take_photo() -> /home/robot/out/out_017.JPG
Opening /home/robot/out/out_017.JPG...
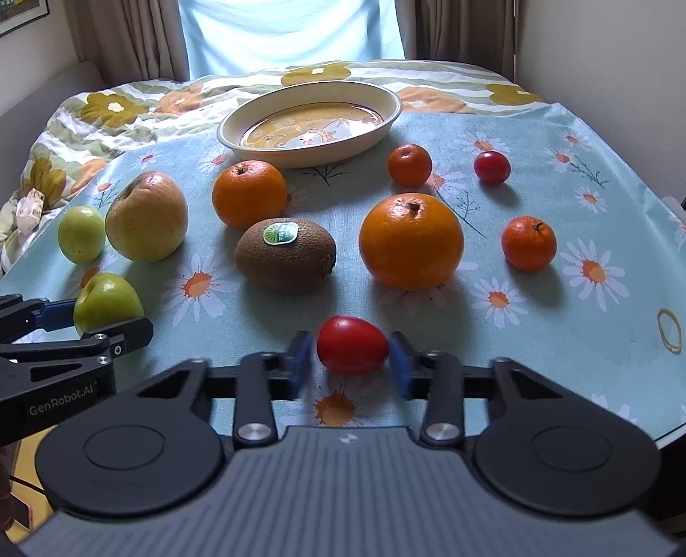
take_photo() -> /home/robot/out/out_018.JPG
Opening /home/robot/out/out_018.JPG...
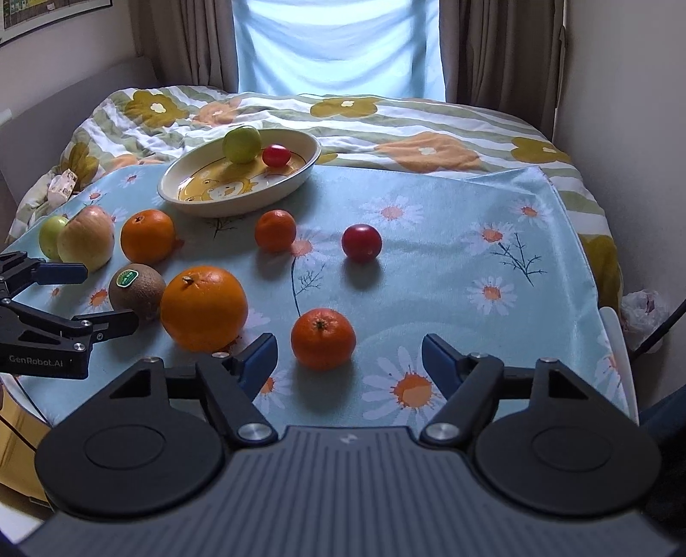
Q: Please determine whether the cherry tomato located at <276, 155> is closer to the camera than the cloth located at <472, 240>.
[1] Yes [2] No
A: 2
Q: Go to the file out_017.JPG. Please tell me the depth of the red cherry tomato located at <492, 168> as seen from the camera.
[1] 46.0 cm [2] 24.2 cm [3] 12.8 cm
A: 2
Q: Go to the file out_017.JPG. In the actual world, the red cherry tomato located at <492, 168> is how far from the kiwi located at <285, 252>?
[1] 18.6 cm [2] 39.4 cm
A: 1
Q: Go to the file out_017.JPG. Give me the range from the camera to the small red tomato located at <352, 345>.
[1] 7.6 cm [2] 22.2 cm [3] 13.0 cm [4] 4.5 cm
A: 3
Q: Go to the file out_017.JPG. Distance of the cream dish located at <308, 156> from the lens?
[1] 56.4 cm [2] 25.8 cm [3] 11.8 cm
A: 2
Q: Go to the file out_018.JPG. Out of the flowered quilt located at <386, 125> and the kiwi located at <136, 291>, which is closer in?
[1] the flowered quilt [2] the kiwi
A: 2
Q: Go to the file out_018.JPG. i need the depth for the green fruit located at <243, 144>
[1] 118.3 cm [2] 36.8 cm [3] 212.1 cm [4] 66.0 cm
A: 2
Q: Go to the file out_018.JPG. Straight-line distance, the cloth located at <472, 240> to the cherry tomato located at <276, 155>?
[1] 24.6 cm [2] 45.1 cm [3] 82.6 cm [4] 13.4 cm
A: 1
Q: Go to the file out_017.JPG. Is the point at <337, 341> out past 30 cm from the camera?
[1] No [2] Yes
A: 1
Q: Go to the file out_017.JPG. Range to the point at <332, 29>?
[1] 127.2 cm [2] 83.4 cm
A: 1
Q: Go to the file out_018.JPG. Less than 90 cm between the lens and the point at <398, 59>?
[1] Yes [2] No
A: 2
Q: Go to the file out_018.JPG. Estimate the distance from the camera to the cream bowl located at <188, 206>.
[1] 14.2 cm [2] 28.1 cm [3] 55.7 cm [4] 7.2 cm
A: 2
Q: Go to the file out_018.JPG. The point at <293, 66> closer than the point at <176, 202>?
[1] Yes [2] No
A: 2
